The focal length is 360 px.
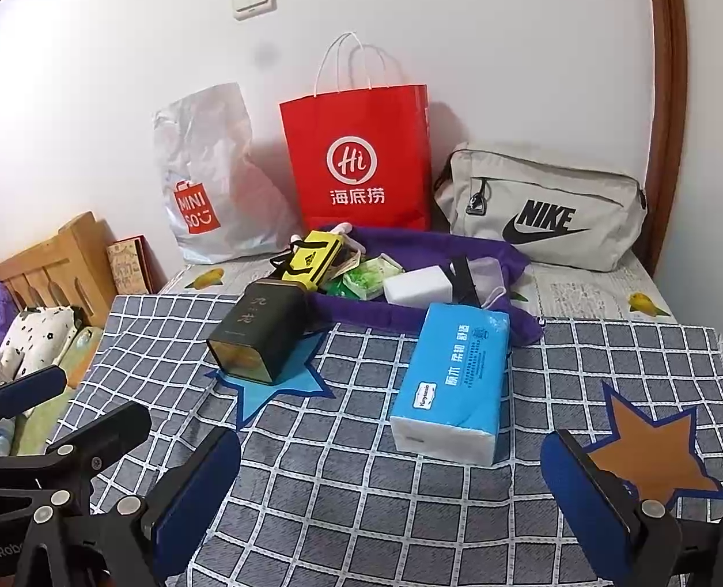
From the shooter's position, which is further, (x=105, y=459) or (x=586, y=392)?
(x=586, y=392)

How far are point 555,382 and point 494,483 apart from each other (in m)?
0.139

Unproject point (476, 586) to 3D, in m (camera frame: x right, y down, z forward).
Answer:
(0.078, 0.205, 0.176)

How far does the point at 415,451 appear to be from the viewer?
0.293 m

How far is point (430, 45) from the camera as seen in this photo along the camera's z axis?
1.733ft

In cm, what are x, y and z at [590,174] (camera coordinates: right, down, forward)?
(36.6, -20.6, 47.0)

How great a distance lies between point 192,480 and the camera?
76 millimetres

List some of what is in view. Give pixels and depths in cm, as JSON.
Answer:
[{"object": "dark tin box", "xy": [263, 333], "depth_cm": 37.3}, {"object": "purple cloth", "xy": [413, 305], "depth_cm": 44.2}, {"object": "blue tissue pack", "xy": [456, 381], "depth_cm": 28.5}]

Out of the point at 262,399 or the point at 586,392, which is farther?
the point at 262,399

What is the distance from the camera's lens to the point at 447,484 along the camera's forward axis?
26.1 cm

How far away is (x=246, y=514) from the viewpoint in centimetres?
26.1

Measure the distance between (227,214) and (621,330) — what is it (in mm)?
623

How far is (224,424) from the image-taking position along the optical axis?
345 mm

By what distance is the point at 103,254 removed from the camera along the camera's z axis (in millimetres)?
882

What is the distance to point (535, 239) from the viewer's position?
0.506 meters

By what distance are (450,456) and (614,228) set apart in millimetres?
457

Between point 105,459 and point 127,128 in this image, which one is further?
point 127,128

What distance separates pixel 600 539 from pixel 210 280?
0.659m
